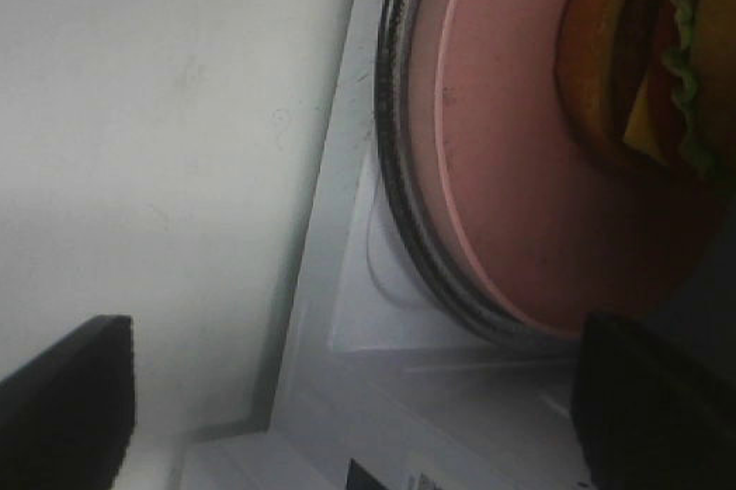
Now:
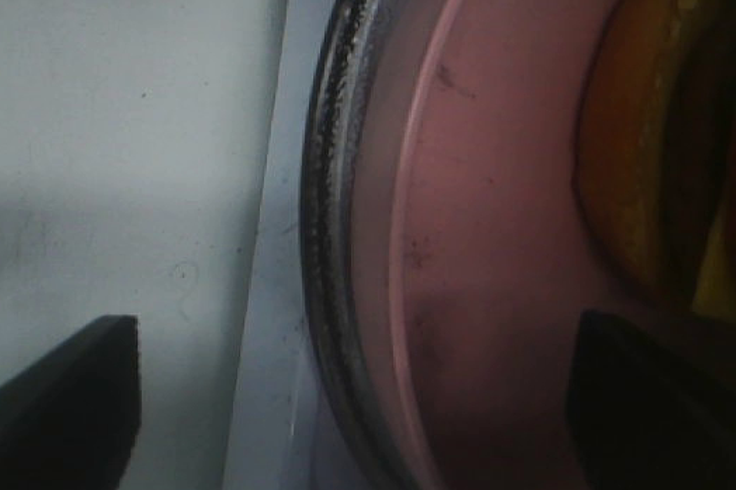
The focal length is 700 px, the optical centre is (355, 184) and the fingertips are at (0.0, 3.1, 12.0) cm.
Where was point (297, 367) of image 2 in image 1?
[363, 162]
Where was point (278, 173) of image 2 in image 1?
[355, 44]
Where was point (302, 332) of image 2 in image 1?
[369, 139]
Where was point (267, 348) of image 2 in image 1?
[341, 157]
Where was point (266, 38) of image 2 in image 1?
out of view
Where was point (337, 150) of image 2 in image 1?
[402, 20]
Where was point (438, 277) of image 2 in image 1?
[461, 114]
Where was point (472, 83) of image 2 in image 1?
out of view
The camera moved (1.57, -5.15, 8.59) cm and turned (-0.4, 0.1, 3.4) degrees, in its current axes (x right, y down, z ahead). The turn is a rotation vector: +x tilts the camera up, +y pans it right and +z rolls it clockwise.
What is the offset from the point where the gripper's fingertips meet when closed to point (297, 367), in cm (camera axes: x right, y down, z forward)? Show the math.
Match in image 1: (363, 162)
Lens distortion: small
Corrected for the turn = (363, 162) rotated by (0.4, -0.1, -3.4) degrees = (360, 157)
Parallax in y = 157 - 367 = -210 px
Pixels from centre = 157 - 184 = -27 px
Depth = (focal length * move down - pixels from centre * move ahead) / parallax = (700 * (-5.15) - (-27) * 8.59) / (-210) = (-3605 - (-231.93)) / (-210) = -3373.07 / (-210) = 16.1 cm
Right of the camera = (x - centre x) * depth / focal length = (297 - 355) * 16.1 / 700 = -1.3 cm
Down from the camera = (y - centre y) * depth / focal length = (367 - 184) * 16.1 / 700 = 4.2 cm
Offset = (right, down, depth) - fingertips = (-1.3, 4.2, 16.1) - (0.0, 3.1, 12.0) = (-1.3, 1.1, 4.1) cm
Between the fingers? no
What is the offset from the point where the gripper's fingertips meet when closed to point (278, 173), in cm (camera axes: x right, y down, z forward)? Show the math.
Match in image 1: (355, 44)
Lens distortion: small
Corrected for the turn = (355, 44) rotated by (0.4, -0.1, -3.4) degrees = (345, 39)
Parallax in y = 39 - 173 = -134 px
Pixels from centre = 39 - 184 = -145 px
Depth = (focal length * move down - pixels from centre * move ahead) / parallax = (700 * (-5.15) - (-145) * 8.59) / (-134) = (-3605 - (-1245.55)) / (-134) = -2359.45 / (-134) = 17.6 cm
Right of the camera = (x - centre x) * depth / focal length = (278 - 355) * 17.6 / 700 = -1.9 cm
Down from the camera = (y - centre y) * depth / focal length = (173 - 184) * 17.6 / 700 = -0.3 cm
Offset = (right, down, depth) - fingertips = (-1.9, -0.3, 17.6) - (0.0, 3.1, 12.0) = (-1.9, -3.4, 5.6) cm
Between the fingers? no
